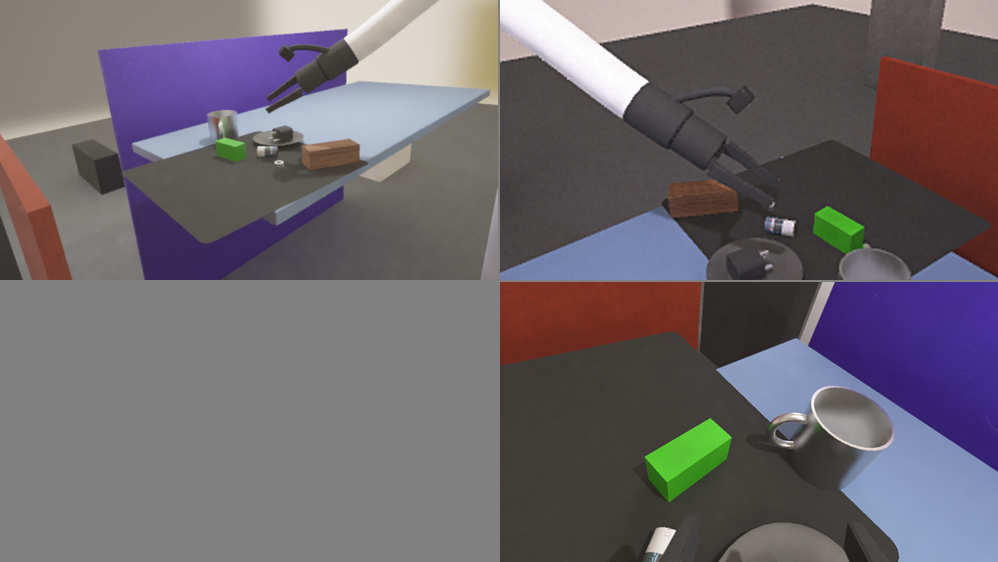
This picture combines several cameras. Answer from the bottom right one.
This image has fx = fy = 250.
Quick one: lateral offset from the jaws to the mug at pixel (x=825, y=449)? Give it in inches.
2.4 inches right

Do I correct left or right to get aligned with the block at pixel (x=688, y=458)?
Left

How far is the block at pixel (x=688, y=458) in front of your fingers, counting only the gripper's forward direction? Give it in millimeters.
108 millimeters

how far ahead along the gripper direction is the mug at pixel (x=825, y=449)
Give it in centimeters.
12.8 centimeters

